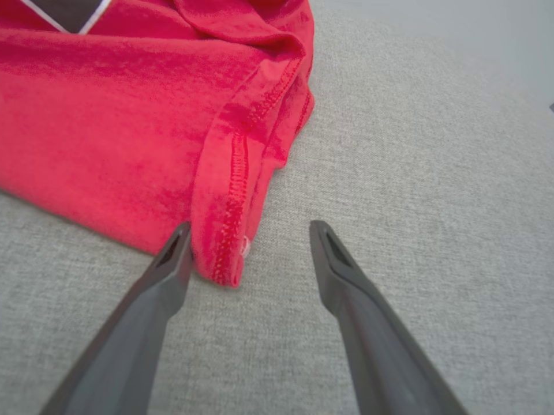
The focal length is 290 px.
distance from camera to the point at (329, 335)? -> Approximately 10.9 centimetres
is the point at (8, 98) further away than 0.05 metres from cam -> Yes
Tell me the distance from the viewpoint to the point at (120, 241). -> Approximately 10.2 centimetres
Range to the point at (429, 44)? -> Approximately 31.1 centimetres
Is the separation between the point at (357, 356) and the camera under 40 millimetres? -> No
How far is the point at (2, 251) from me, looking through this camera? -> Approximately 8.8 centimetres
